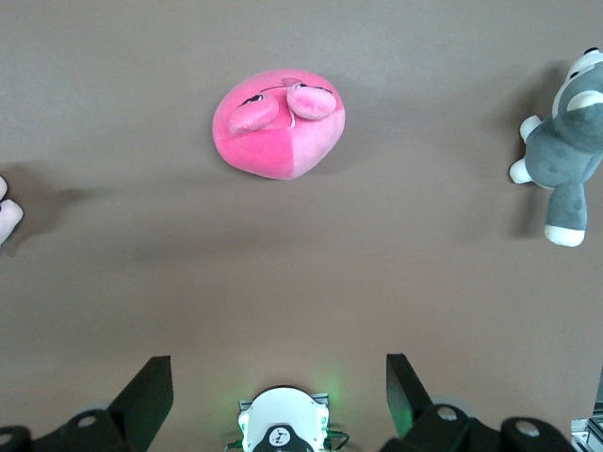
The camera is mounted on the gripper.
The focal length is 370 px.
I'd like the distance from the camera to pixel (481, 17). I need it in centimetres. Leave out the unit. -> 54.8
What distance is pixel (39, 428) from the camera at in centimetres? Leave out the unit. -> 76.7
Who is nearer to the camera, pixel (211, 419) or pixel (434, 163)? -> pixel (434, 163)
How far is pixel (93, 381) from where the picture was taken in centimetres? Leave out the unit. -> 73.5
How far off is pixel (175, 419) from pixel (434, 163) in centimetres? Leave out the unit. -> 73.5
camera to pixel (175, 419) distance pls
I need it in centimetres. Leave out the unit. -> 77.2
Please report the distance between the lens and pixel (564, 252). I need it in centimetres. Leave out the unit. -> 67.6
